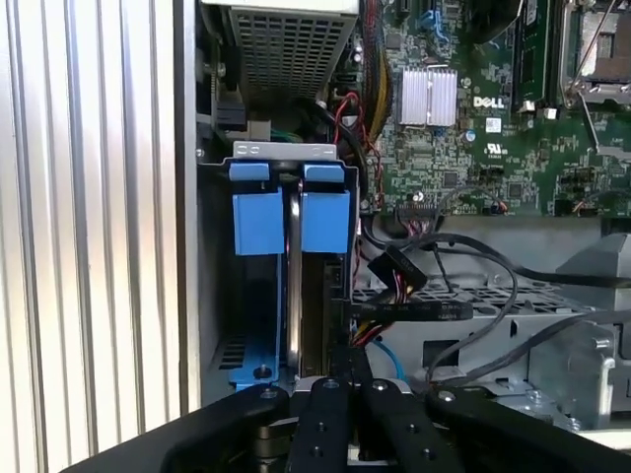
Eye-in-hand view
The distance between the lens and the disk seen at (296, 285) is 17.9 cm.
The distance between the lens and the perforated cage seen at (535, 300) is 28.7 cm.
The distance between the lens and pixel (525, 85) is 30.6 cm.
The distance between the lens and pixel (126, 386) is 31.5 cm.
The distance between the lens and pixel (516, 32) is 31.1 cm.
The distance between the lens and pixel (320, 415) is 9.5 cm.
